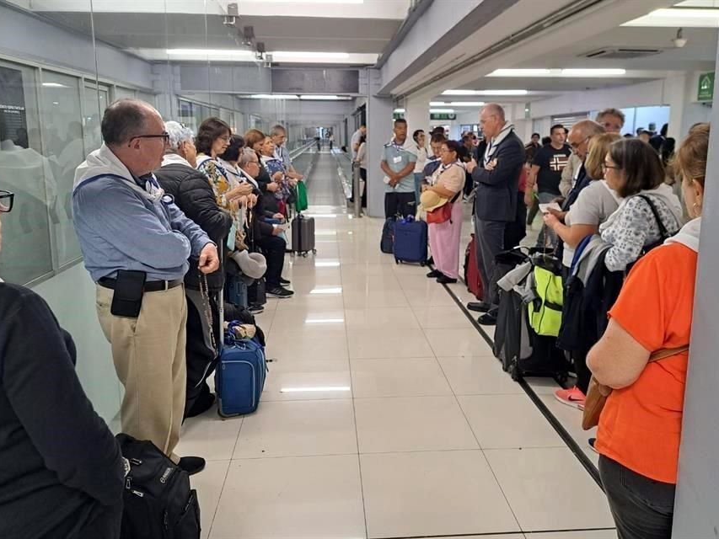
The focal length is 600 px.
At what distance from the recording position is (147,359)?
7.55 ft

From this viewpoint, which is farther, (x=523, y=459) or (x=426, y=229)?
(x=426, y=229)

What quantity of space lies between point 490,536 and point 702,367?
138 centimetres

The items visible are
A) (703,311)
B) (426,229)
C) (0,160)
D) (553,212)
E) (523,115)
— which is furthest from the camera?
(523,115)

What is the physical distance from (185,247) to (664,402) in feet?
5.52

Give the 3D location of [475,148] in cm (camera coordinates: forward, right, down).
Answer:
(1284, 252, -262)

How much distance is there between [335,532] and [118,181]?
5.03 ft

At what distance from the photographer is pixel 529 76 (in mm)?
12112

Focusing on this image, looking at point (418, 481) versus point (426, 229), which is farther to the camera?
point (426, 229)

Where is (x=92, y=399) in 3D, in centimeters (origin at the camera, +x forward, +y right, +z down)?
(272, -121, 59)

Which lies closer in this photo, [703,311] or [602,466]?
[703,311]

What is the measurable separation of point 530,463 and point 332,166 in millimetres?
25938

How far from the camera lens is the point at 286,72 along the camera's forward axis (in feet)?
36.0

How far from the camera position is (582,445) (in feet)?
9.59

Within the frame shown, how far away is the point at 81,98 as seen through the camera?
264 centimetres

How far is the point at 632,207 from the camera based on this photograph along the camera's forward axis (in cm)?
256

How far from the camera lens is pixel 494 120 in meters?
4.80

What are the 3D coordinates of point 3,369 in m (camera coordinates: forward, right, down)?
(1.04, -0.61, 0.17)

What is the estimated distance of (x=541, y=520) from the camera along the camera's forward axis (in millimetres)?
2339

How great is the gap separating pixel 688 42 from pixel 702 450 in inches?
316

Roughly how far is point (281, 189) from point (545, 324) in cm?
417

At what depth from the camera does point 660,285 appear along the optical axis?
49.8 inches

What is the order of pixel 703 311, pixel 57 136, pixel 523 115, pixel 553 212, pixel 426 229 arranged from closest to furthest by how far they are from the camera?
pixel 703 311
pixel 57 136
pixel 553 212
pixel 426 229
pixel 523 115
